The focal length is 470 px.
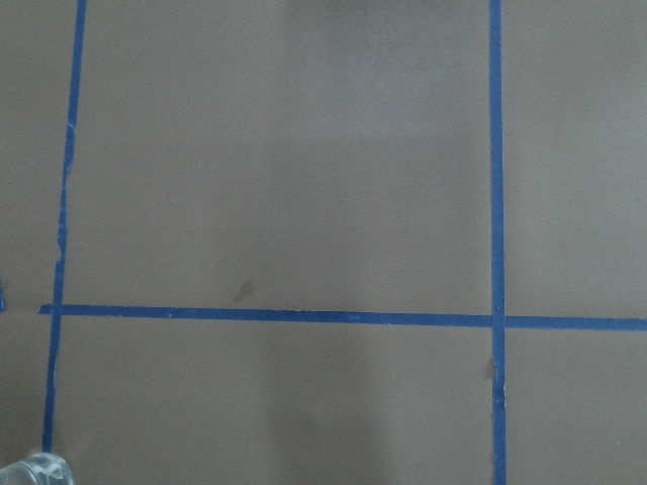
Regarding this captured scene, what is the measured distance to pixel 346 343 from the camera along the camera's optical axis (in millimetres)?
405

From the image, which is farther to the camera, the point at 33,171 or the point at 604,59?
the point at 33,171

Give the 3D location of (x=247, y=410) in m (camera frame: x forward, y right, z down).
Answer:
(0.410, -0.068, 0.149)

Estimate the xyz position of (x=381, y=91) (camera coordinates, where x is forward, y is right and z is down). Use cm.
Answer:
(42.2, 5.1, -13.5)

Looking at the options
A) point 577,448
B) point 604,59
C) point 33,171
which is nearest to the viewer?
point 577,448

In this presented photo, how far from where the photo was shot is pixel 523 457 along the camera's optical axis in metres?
0.38

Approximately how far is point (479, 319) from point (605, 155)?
17.5 centimetres

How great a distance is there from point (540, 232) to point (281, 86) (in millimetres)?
264

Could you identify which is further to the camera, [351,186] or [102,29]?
[102,29]

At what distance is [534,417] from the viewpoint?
1.251 feet

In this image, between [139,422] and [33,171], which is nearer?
[139,422]

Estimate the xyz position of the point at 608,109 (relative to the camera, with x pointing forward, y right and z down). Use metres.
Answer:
(0.396, 0.241, -0.112)

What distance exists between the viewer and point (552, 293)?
38.8cm

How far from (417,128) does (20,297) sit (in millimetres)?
405

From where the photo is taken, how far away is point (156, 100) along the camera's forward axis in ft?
1.47

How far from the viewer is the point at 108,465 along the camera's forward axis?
42.1 centimetres

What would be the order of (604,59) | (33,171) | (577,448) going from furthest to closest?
(33,171) > (604,59) > (577,448)

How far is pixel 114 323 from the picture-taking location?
433 mm

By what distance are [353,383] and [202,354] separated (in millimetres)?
137

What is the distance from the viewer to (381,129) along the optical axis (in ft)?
1.37

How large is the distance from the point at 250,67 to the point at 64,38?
0.647ft

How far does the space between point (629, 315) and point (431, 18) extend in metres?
0.31

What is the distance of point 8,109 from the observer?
46.8cm
